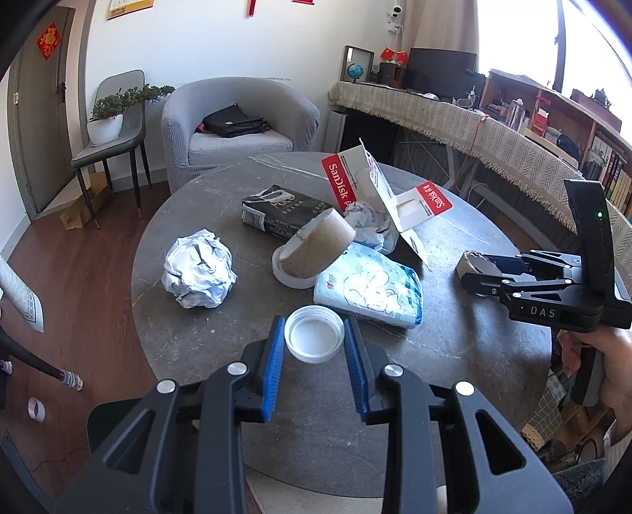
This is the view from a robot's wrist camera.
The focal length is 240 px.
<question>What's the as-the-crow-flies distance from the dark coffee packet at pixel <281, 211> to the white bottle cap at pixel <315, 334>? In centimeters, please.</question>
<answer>12.5 cm</answer>
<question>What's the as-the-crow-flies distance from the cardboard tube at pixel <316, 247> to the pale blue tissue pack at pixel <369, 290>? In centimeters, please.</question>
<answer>4.6 cm</answer>
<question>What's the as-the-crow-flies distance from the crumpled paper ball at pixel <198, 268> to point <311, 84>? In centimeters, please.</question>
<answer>174.0 cm</answer>
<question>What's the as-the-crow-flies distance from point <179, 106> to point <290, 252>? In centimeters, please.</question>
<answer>105.9 cm</answer>
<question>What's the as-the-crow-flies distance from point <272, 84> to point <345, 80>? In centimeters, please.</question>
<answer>59.9 cm</answer>
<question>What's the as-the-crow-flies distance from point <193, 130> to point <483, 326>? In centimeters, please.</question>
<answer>141.2 cm</answer>
